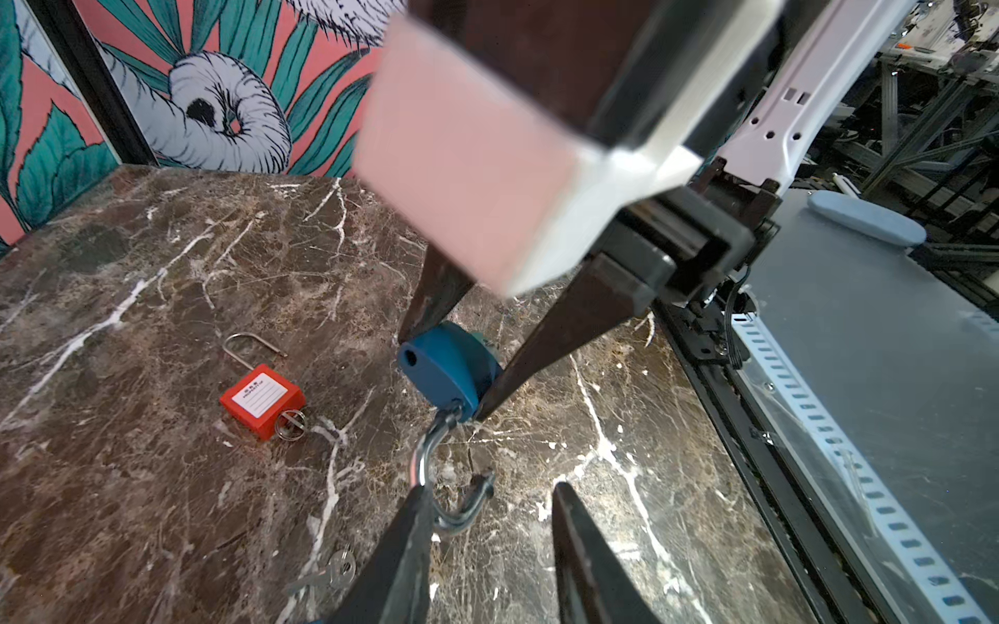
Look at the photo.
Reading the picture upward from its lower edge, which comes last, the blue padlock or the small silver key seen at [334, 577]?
The blue padlock.
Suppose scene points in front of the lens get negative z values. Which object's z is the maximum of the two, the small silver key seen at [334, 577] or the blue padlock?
The blue padlock.
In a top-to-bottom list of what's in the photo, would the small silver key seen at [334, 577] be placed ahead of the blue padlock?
No.
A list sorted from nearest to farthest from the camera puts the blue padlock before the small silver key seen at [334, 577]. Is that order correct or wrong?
Correct.
